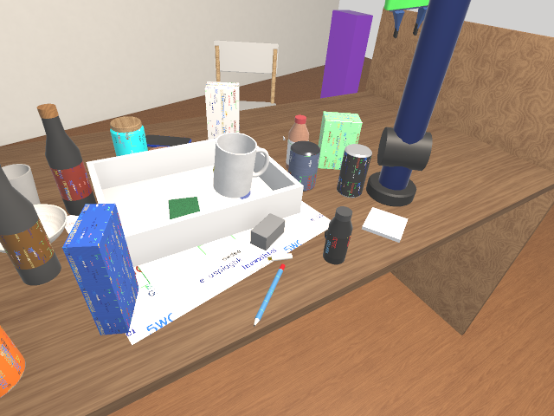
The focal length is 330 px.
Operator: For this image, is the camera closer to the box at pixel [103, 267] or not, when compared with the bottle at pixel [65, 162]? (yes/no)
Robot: Yes
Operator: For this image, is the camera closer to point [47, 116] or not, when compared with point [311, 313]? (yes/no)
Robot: Yes
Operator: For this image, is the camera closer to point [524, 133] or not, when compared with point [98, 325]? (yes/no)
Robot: No
